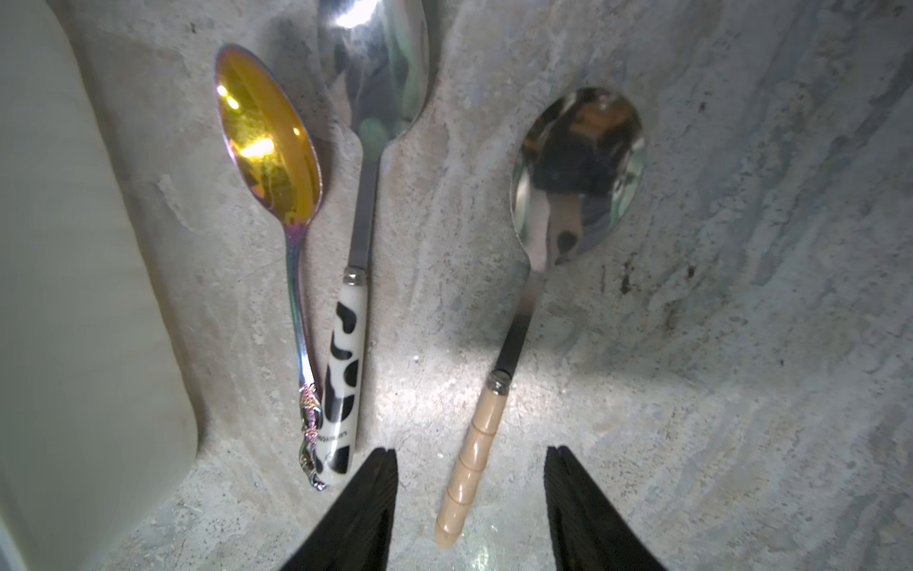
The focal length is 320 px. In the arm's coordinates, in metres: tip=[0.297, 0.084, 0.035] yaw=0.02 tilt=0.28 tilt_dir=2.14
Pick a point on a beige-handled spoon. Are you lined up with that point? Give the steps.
Beige-handled spoon: pixel (482, 435)
Spot straight below the gripper: (472, 414)
Error right in the image ≈ 0.004 m
Error up in the image ≈ -0.006 m
Image right, in the arm's axes = (cos(yaw), sin(yaw)) = (cos(0.02), sin(0.02)) = (1.000, 0.020)
Image up, in the arm's axes = (-sin(yaw), cos(yaw)) = (-0.020, 1.000)
Move = error right × image right + error up × image up = 0.004 × (1.000, 0.020) + (-0.006) × (-0.020, 1.000) = (0.004, -0.006) m
Goal = tip + move = (0.297, 0.084) + (0.004, -0.006) = (0.301, 0.078) m
Distance to move = √(0.004² + (-0.006)²) = 0.007 m
Lined up (within 0.02 m)? 0.007 < 0.02, so yes
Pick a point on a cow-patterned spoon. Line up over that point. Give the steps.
Cow-patterned spoon: pixel (344, 347)
Spot straight below the gripper: (472, 414)
Error right in the image ≈ -0.048 m
Error up in the image ≈ 0.023 m
Image right, in the arm's axes = (cos(yaw), sin(yaw)) = (cos(0.02), sin(0.02)) = (1.000, 0.020)
Image up, in the arm's axes = (-sin(yaw), cos(yaw)) = (-0.020, 1.000)
Move = error right × image right + error up × image up = -0.048 × (1.000, 0.020) + 0.023 × (-0.020, 1.000) = (-0.048, 0.022) m
Goal = tip + move = (0.297, 0.084) + (-0.048, 0.022) = (0.249, 0.106) m
Distance to move = √((-0.048)² + 0.022²) = 0.053 m
Lined up to begin with (within 0.02 m)? 0.053 ≥ 0.02, so no
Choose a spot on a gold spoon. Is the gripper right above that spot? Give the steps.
Gold spoon: pixel (268, 142)
Spot straight below the gripper: (472, 414)
Error right in the image ≈ -0.064 m
Error up in the image ≈ 0.088 m
Image right, in the arm's axes = (cos(yaw), sin(yaw)) = (cos(0.02), sin(0.02)) = (1.000, 0.020)
Image up, in the arm's axes = (-sin(yaw), cos(yaw)) = (-0.020, 1.000)
Move = error right × image right + error up × image up = -0.064 × (1.000, 0.020) + 0.088 × (-0.020, 1.000) = (-0.066, 0.087) m
Goal = tip + move = (0.297, 0.084) + (-0.066, 0.087) = (0.231, 0.171) m
Distance to move = √((-0.066)² + 0.087²) = 0.109 m
Lined up (within 0.02 m)? 0.109 ≥ 0.02, so no
